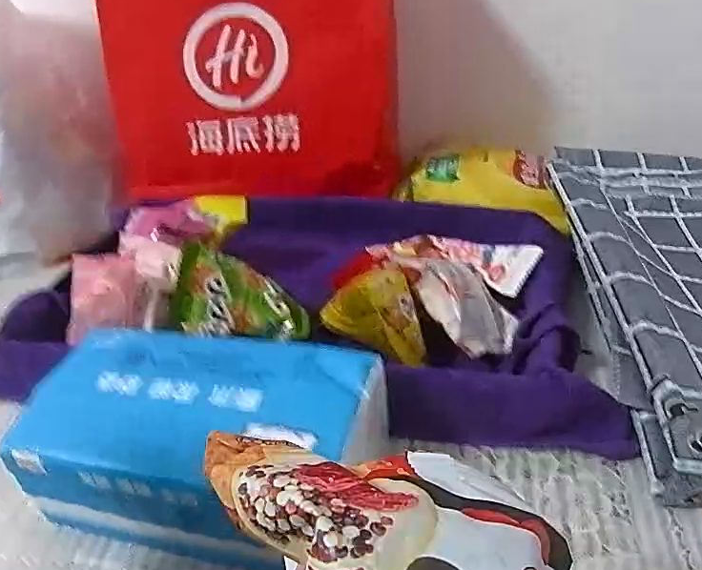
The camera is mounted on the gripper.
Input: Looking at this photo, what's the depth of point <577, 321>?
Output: ~0.356 meters.
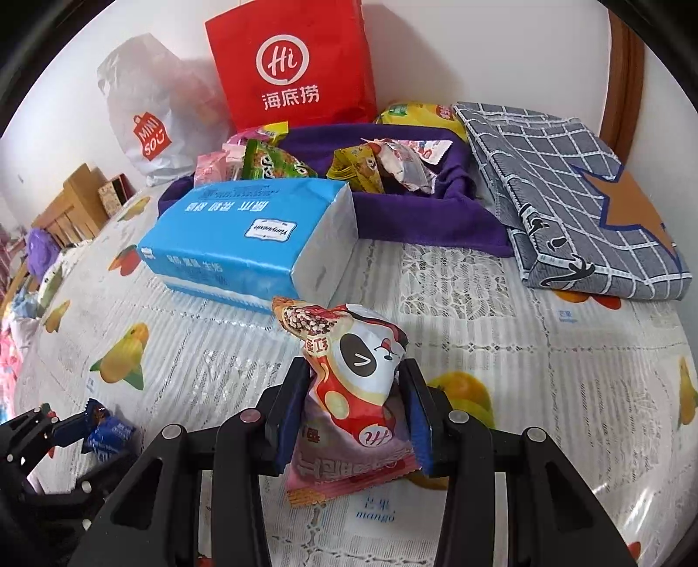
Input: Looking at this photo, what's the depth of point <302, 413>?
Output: ~0.089 meters.
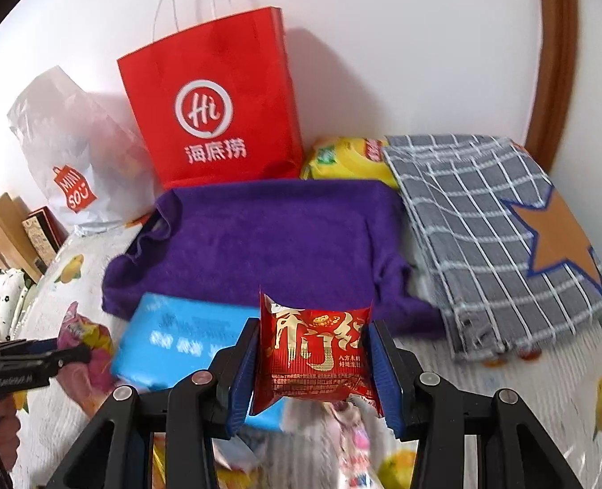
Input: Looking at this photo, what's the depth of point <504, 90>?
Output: ~0.334 meters.
